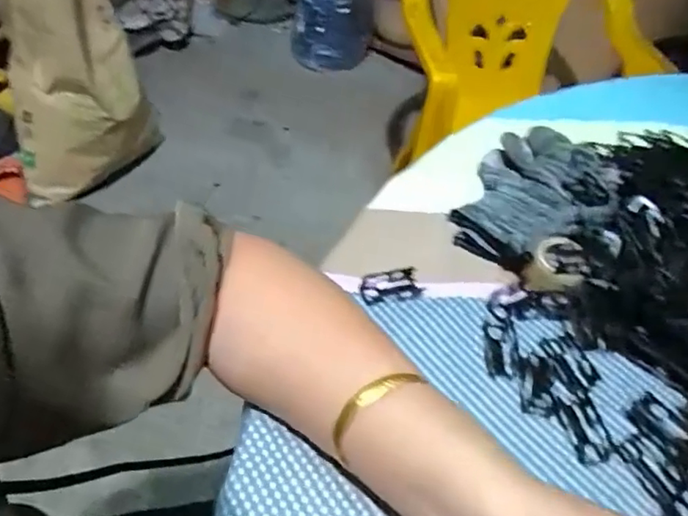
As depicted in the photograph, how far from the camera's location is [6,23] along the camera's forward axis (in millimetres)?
1536

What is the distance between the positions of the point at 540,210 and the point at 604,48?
147.6 centimetres

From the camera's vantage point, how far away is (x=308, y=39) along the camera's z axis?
2394mm

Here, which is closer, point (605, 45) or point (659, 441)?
point (659, 441)

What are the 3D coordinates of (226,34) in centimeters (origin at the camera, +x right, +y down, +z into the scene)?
(-48.8, -93.0, 243.5)

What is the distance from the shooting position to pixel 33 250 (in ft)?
0.766

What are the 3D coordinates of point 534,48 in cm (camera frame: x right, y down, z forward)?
(48.8, -53.9, 150.5)

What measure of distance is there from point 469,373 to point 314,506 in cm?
12.5

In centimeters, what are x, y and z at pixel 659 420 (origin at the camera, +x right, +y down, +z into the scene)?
(17.4, 9.0, 32.4)

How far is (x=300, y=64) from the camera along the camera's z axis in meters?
2.383

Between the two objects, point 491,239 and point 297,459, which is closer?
point 297,459

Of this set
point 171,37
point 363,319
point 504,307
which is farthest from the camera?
point 171,37

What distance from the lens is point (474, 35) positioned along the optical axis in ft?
4.893

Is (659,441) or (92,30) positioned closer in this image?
(659,441)

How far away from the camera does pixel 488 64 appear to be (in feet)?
5.131

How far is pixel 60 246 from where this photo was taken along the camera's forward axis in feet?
0.793

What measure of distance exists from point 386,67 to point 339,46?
8.20 inches

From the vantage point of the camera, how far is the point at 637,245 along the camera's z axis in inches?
15.30

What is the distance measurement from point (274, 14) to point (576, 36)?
4.435 feet

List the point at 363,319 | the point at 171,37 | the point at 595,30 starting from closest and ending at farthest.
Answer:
1. the point at 363,319
2. the point at 595,30
3. the point at 171,37

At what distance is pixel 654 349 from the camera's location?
35.8cm

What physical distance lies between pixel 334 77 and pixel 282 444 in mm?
2218

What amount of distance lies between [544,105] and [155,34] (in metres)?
1.951
